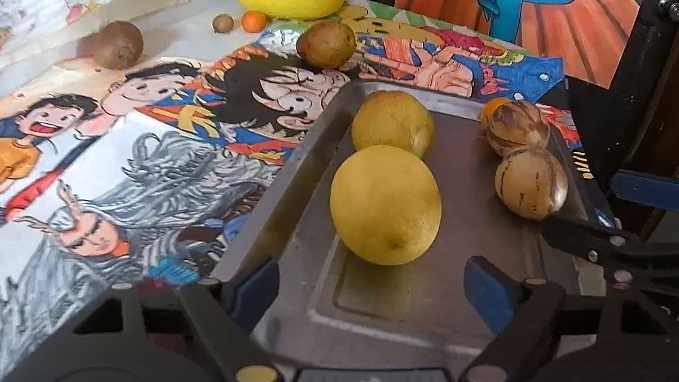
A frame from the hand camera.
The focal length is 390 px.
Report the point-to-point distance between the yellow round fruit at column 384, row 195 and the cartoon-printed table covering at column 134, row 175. 0.158 m
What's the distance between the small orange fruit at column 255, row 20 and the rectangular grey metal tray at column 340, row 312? 0.424 m
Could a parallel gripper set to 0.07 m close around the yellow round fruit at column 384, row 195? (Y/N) Y
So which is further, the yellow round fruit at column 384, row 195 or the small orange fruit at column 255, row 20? the small orange fruit
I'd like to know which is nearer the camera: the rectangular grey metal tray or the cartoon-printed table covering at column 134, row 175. the rectangular grey metal tray
